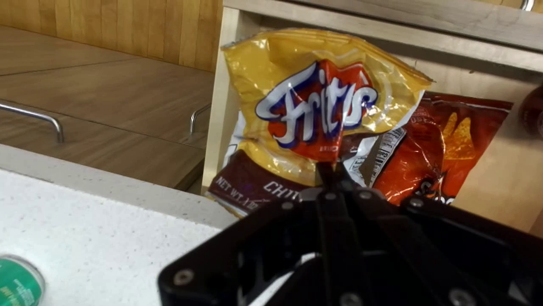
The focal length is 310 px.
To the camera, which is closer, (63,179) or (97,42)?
(63,179)

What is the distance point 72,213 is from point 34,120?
0.241 meters

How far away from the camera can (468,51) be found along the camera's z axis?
21.8 cm

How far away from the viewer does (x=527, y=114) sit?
29.7cm

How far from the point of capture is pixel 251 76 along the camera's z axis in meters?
0.159

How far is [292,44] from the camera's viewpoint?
0.152 m

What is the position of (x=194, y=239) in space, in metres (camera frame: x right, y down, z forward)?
(-0.061, 0.069, 0.236)

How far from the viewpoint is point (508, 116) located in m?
0.313

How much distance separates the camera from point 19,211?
25.7 centimetres

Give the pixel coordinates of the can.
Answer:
(534,111)

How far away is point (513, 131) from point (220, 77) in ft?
0.980

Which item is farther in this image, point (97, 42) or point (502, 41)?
point (97, 42)

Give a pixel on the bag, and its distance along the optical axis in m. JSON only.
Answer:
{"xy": [305, 115], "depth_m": 0.160}

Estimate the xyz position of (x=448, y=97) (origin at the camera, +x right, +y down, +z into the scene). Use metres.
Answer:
(0.164, -0.049, 0.292)

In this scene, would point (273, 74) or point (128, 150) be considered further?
point (128, 150)

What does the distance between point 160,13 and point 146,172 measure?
0.861 metres

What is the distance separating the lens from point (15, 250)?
273 millimetres

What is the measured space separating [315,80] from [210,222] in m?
0.139

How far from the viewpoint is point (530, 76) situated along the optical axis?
297mm
